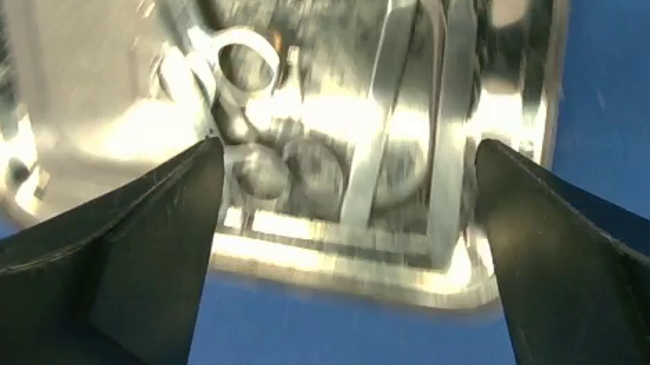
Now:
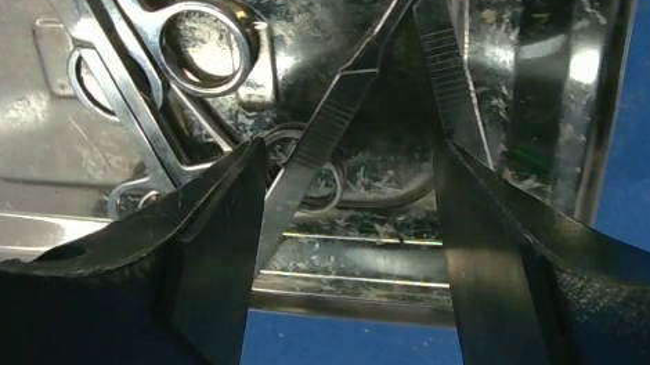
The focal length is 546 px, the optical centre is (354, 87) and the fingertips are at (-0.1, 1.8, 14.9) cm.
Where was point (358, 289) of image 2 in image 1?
[356, 283]
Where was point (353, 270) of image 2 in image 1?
[350, 263]
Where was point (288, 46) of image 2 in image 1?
[312, 71]
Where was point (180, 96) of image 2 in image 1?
[227, 102]
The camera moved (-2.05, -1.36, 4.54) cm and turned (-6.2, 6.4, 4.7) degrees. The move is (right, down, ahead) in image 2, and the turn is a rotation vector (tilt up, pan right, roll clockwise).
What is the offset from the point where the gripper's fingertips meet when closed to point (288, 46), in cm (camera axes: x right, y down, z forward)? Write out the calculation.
In image 1: (312, 71)
Lens distortion: small
With the camera's turn undone = (312, 71) rotated by (6.2, -6.4, -4.7) degrees = (246, 17)
Parallax in x = 246 − 288 = -42 px
Pixels from centre = 246 − 354 = -108 px
Depth = (focal length × move right − pixels from centre × move ahead) ÷ parallax = (546 × (-2.05) − (-108) × 4.54) ÷ (-42) = (-1119.3 − (-490.32)) ÷ (-42) = -628.98 ÷ (-42) = 15.0 cm
Right of the camera = (x − centre x) × depth ÷ focal length = (288 − 354) × 15.0 ÷ 546 = -1.8 cm
Down from the camera = (y − centre y) × depth ÷ focal length = (46 − 87) × 15.0 ÷ 546 = -1.1 cm
From the fingertips = (right, down, depth) − fingertips = (-1.8, -1.1, 15.0) − (-0.1, 1.8, 14.9) = (-1.7, -2.9, 0.1) cm
Would the fingertips close on that exact spot? no
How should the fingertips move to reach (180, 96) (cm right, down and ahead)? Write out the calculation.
In image 1: (227, 102)
Lens distortion: small
With the camera's turn undone = (227, 102) rotated by (6.2, -6.4, -4.7) degrees = (160, 56)
Parallax in y = 56 − 96 = -40 px
Pixels from centre = 56 − 87 = -31 px
Depth = (focal length × move down − pixels from centre × move ahead) ÷ parallax = (546 × (-1.36) − (-31) × 4.54) ÷ (-40) = (-742.56 − (-140.74)) ÷ (-40) = -601.82 ÷ (-40) = 15.0 cm
Right of the camera = (x − centre x) × depth ÷ focal length = (180 − 354) × 15.0 ÷ 546 = -4.8 cm
Down from the camera = (y − centre y) × depth ÷ focal length = (96 − 87) × 15.0 ÷ 546 = 0.2 cm
From the fingertips = (right, down, depth) − fingertips = (-4.8, 0.2, 15.0) − (-0.1, 1.8, 14.9) = (-4.7, -1.6, 0.1) cm
Would the fingertips close on that exact spot? maybe
